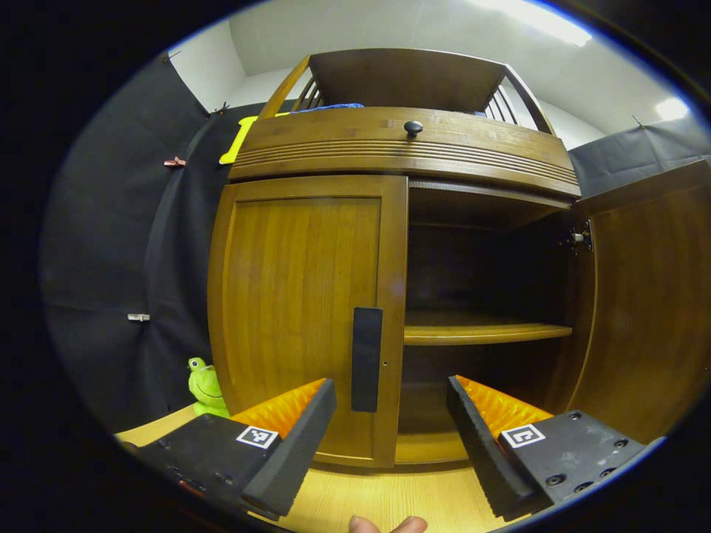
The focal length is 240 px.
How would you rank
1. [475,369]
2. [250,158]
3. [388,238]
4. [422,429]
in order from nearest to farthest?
[388,238], [250,158], [422,429], [475,369]

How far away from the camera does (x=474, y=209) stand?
15.93 inches

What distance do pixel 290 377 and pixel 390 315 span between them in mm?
173

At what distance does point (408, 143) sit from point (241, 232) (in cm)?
27.9

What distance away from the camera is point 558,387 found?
0.748 feet

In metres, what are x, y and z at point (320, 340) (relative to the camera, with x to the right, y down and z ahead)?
(-0.047, 0.107, 0.289)

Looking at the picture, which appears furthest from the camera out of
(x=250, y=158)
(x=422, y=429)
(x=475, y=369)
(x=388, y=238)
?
(x=475, y=369)

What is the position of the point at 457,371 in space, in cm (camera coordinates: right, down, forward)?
(29.8, 36.4, 60.4)

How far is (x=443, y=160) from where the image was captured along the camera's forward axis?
0.942 feet

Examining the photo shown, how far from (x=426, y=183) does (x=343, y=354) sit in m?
0.29

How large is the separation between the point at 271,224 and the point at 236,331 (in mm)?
177

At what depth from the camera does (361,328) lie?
0.24 meters

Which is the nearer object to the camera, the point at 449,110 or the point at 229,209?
the point at 229,209

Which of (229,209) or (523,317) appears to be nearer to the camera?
(229,209)

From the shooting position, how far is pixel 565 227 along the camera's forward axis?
0.889 ft

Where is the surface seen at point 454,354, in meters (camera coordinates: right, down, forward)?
(0.284, 0.297, 0.610)

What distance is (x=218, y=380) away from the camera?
29.5cm

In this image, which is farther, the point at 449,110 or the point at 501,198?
the point at 449,110

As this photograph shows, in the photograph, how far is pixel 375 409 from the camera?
0.766 feet

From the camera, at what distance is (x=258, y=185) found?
311mm

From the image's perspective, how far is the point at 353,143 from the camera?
307 millimetres

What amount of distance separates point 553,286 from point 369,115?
18.02 inches

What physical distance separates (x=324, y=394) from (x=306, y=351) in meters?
0.17
